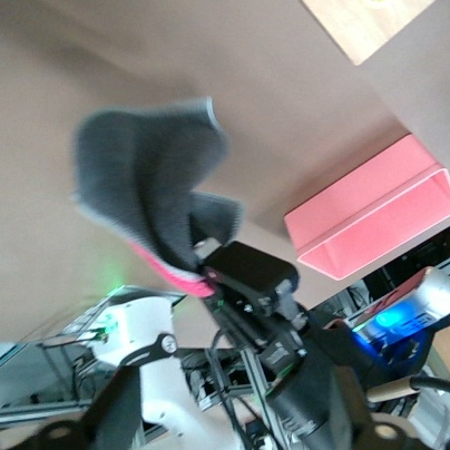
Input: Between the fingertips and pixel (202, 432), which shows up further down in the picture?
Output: Pixel (202, 432).
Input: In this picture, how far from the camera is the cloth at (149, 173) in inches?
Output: 15.6 in.
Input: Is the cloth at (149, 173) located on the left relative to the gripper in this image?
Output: Yes.
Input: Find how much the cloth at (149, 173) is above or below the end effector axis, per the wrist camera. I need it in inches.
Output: 3.4 in up.
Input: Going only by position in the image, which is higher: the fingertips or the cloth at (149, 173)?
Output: The cloth at (149, 173).
